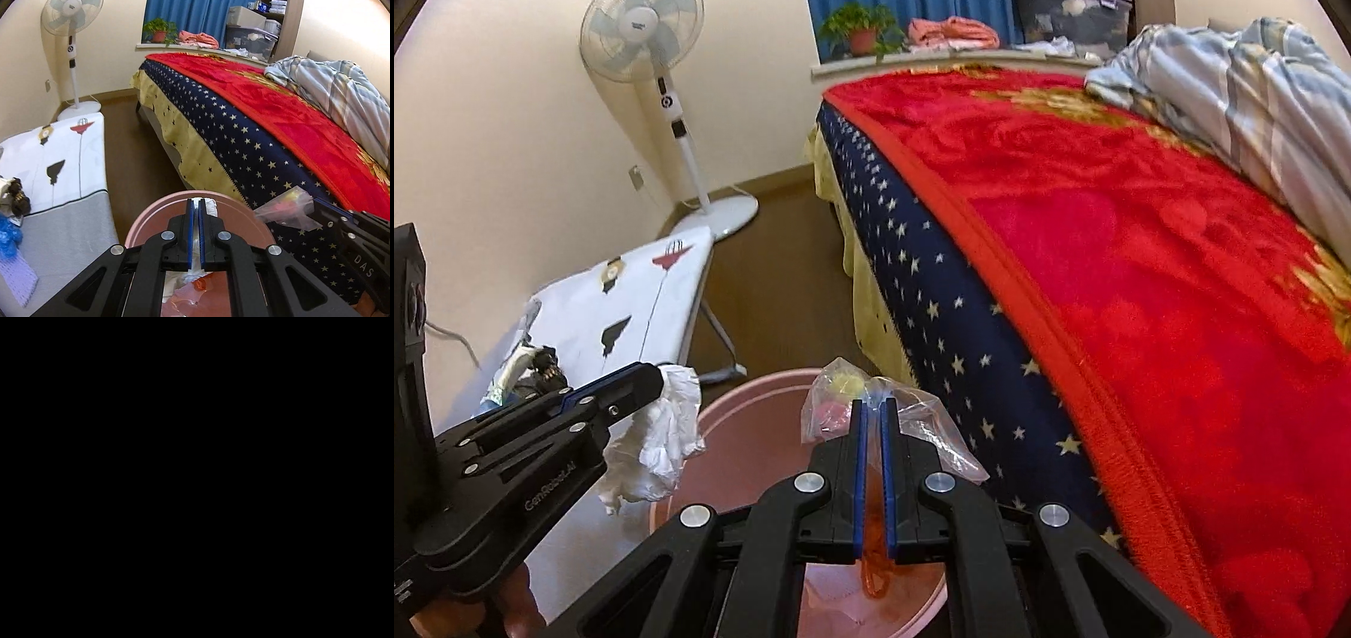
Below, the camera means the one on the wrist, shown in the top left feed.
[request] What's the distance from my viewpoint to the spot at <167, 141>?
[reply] 54.5cm, roughly.
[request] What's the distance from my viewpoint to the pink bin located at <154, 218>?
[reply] 25.1cm, roughly.
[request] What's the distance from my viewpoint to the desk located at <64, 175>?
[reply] 24.9cm, roughly.
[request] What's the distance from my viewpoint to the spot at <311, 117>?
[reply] 34.7cm, roughly.
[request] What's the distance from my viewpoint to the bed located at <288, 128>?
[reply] 25.4cm, roughly.
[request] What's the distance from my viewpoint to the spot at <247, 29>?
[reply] 155.7cm, roughly.
